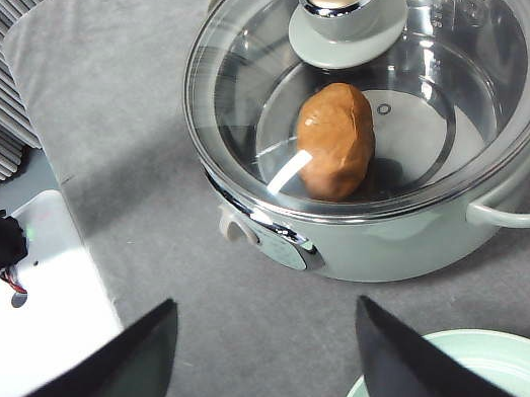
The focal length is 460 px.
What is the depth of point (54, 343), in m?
0.432
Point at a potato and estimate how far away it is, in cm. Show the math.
Pixel: (335, 121)
Edge pixels: (297, 142), (374, 142)
Apparent size = 374 - 297 = 77 px
True size ~ 5.8 cm
Depth = focal length * true size / apparent size = 460 * 5.8 / 77 = 34.6 cm
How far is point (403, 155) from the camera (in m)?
0.382
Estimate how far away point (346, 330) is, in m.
0.363
